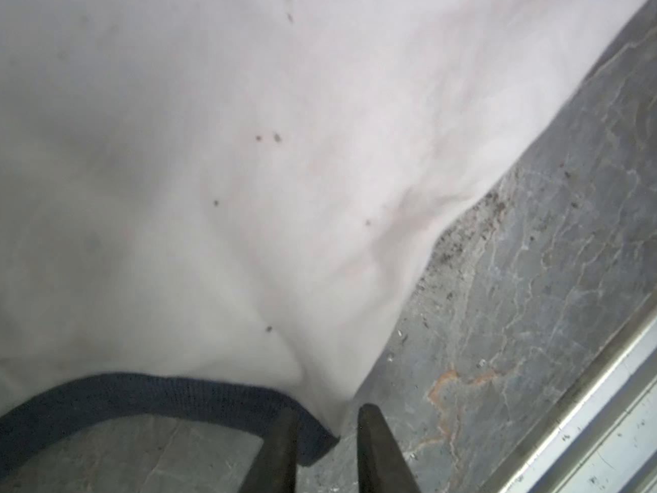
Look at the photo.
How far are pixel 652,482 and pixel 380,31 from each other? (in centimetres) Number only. 18.9
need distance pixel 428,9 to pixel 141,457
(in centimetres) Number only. 16.9
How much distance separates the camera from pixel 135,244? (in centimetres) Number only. 10.9
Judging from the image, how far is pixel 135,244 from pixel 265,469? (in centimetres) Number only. 7.5
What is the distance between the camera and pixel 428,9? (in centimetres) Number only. 10.5
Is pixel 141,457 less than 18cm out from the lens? Yes.
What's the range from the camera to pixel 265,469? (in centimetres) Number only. 7.4
